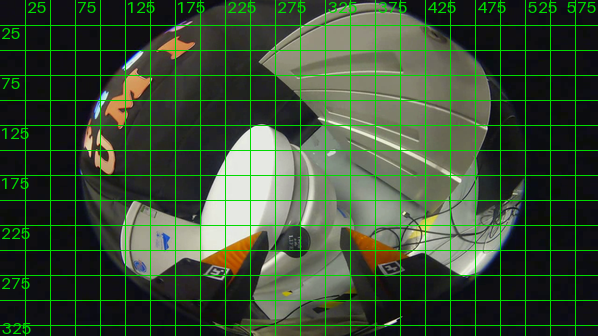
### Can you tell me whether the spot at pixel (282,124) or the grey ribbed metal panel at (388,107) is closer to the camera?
grey ribbed metal panel at (388,107)

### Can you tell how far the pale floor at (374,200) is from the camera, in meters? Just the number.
0.479

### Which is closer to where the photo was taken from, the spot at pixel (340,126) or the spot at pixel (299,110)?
spot at pixel (340,126)

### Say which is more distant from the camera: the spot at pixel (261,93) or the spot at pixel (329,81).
spot at pixel (261,93)

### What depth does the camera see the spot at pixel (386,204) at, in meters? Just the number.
0.443

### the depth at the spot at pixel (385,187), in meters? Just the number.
0.478

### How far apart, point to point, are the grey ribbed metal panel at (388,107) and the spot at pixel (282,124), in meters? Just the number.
0.854

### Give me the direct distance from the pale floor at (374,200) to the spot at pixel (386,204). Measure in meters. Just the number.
0.048

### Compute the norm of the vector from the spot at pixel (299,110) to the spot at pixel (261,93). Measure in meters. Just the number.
0.301

